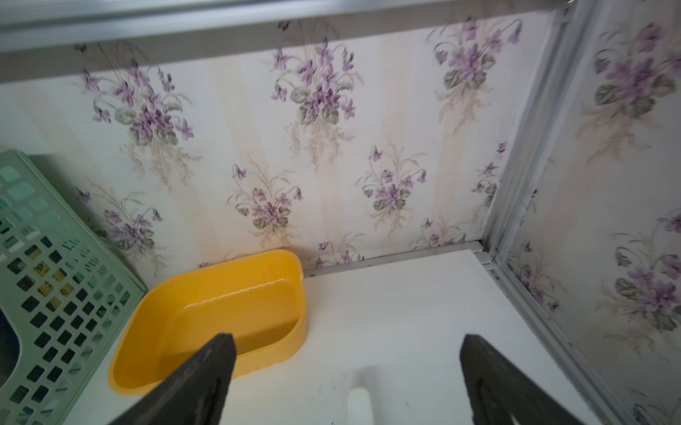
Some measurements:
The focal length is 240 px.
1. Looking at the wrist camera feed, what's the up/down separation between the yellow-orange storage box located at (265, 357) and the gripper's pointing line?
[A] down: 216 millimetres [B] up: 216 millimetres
[A]
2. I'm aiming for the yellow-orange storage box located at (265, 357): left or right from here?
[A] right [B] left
[B]
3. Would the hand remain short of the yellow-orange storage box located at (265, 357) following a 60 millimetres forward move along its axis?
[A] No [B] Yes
[B]
